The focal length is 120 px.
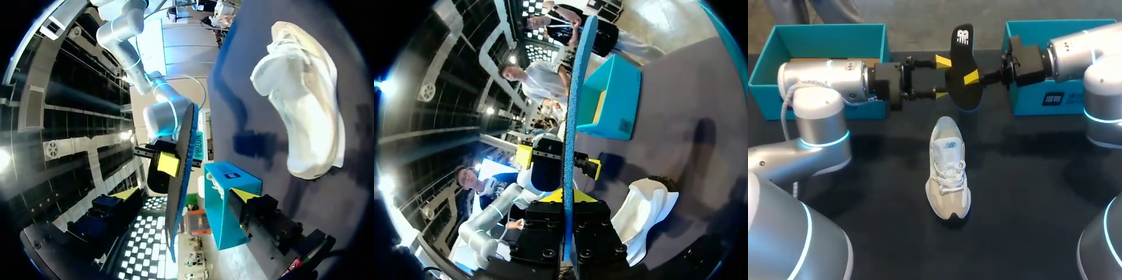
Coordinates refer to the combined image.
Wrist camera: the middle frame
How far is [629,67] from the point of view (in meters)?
0.361

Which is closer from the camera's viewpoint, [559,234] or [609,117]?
[559,234]

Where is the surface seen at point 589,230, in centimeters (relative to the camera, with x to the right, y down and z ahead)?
(1.6, 5.4, 5.8)

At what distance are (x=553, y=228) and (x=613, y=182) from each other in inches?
15.51

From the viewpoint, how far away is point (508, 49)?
4.797 metres

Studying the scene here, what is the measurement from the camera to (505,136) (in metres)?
6.572

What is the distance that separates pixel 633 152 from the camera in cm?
34.8

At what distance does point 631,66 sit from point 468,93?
5.839m

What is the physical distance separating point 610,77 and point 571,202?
0.396 metres

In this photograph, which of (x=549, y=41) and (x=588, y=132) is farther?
(x=549, y=41)

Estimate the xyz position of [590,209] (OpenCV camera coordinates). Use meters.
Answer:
(0.019, 0.046, 0.071)

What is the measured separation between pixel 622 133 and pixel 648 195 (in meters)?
0.248

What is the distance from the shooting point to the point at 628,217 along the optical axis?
19.9 centimetres

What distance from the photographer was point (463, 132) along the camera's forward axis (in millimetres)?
4346

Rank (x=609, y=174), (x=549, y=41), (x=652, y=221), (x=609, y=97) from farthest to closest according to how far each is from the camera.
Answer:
(x=549, y=41), (x=609, y=174), (x=609, y=97), (x=652, y=221)

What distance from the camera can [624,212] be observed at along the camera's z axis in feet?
0.682

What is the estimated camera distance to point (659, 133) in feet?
0.851

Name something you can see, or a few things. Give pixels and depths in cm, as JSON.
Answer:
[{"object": "insole", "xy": [572, 110], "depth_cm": 7.4}]
